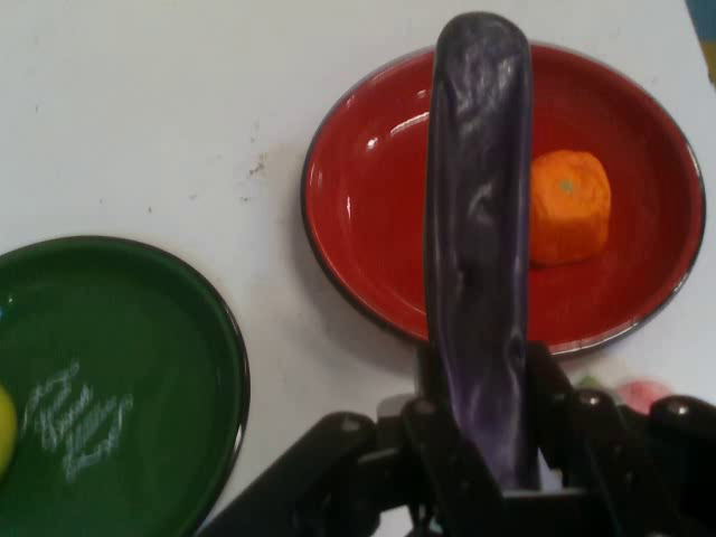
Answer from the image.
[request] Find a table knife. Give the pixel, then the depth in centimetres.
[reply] Not in the image
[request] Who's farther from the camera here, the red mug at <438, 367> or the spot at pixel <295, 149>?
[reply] No red mug in this image
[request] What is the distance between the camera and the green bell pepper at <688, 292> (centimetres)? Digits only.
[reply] Not in the image
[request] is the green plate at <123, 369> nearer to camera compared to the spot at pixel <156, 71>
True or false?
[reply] True
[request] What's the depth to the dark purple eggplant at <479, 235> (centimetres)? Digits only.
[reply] 18.2
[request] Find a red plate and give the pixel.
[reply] <369, 190>
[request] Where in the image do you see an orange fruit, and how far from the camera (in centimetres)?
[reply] <568, 207>, 38.5 cm
